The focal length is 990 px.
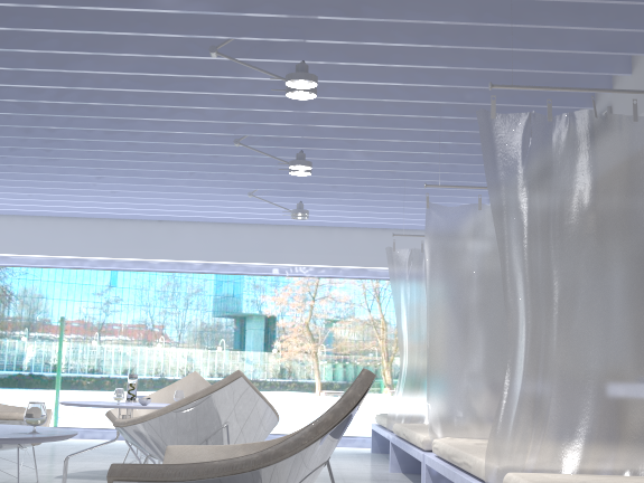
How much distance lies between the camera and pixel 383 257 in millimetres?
11360

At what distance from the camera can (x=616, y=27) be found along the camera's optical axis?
15.8 ft

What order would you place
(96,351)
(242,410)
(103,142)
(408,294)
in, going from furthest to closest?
1. (96,351)
2. (408,294)
3. (103,142)
4. (242,410)

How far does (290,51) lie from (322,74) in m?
0.40

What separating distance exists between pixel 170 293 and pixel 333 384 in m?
2.41

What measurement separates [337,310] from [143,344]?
254 cm

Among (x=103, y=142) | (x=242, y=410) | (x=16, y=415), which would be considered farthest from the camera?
(x=103, y=142)

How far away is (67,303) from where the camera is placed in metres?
13.0

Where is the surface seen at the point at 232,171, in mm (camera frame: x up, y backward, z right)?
(607, -8577, -775)

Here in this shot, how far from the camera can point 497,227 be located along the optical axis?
4.15 metres

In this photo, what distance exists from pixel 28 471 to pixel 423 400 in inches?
125

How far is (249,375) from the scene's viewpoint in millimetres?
12908

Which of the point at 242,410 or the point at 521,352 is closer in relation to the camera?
the point at 521,352

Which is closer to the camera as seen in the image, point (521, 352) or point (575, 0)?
point (521, 352)

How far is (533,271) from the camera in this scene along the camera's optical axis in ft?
13.3

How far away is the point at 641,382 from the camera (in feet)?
13.3

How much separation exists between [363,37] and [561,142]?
1.41m

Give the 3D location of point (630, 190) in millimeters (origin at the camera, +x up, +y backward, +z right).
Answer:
(215, -4161, 1294)

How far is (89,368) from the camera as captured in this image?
12865 millimetres

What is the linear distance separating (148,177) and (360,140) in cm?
230

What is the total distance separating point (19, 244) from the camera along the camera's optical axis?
11.3 meters

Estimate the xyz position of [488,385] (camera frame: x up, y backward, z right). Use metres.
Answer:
(-0.88, -6.18, 1.03)

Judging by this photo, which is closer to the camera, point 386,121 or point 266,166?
point 386,121
